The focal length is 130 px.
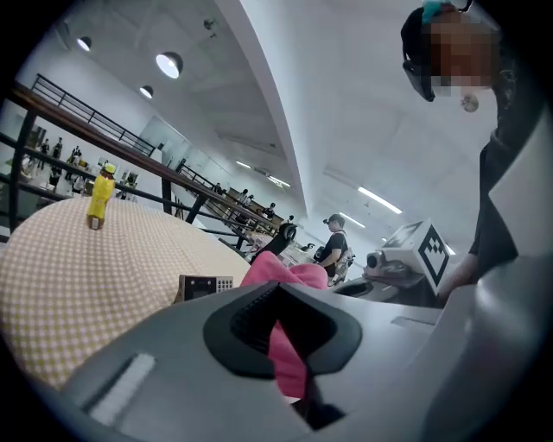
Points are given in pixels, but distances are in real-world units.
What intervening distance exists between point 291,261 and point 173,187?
21.178 ft

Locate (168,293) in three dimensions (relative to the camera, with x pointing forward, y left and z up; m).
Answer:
(0.272, 0.306, -0.209)

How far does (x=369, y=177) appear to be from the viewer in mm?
3568

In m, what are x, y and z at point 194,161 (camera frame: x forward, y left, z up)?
(5.964, 4.397, 3.075)

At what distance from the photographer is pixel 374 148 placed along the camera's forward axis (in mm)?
2541

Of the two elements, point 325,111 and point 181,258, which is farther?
point 325,111

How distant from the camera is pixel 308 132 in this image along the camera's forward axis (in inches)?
88.20

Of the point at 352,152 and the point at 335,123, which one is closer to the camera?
the point at 335,123

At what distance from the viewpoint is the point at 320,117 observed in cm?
230.5

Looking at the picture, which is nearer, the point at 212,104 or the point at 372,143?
the point at 372,143

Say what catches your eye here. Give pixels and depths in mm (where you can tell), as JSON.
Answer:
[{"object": "small dark box", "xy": [206, 287], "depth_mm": 294}, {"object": "person", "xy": [335, 246]}, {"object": "pink cloth", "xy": [285, 275]}]

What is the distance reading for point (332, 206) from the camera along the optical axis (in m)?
6.804

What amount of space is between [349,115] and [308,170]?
1646 mm

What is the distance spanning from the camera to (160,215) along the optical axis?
23.81 inches

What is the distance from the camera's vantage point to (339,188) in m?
5.273

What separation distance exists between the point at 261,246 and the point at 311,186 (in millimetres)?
3415

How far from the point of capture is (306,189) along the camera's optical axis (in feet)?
13.005

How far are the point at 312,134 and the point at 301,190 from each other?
155.2 centimetres
